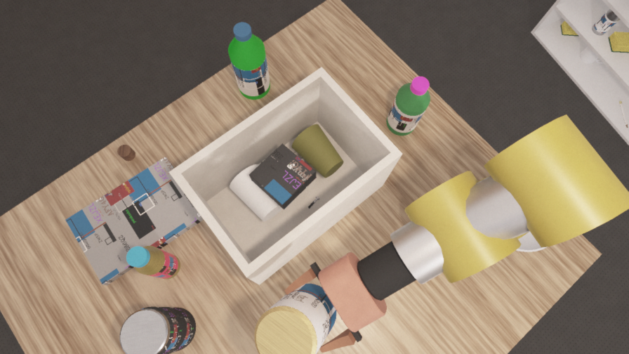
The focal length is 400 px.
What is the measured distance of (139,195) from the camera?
0.753m

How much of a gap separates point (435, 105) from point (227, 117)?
438 millimetres

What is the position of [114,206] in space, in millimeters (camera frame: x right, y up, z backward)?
(-370, -54, -746)

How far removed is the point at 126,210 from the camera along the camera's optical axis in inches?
29.28

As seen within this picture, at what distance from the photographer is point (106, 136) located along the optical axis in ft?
5.519

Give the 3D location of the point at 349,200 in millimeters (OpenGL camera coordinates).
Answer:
(55, -38, -642)

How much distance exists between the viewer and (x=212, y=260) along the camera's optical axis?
0.737m

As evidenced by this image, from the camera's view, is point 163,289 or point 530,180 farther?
point 163,289

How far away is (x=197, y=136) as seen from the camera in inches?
32.03

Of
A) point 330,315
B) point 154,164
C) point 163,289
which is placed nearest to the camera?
point 330,315

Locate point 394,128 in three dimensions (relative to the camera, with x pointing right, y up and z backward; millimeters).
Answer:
(160, 98, -807)

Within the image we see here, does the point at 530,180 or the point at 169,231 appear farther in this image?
the point at 169,231

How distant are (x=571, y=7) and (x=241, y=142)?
174.9 centimetres

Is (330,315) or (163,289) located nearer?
(330,315)

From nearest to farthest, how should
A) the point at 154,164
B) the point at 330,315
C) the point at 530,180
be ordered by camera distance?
the point at 530,180 < the point at 330,315 < the point at 154,164

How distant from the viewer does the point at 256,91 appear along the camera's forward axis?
814 mm

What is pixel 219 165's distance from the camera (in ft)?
2.227

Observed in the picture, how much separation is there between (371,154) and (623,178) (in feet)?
5.073

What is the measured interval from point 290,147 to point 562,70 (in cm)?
162.6

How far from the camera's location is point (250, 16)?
6.204 feet

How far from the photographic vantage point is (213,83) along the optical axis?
85.3cm

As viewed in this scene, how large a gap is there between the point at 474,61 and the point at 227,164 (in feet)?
5.024

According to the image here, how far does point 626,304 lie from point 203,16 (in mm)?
2130
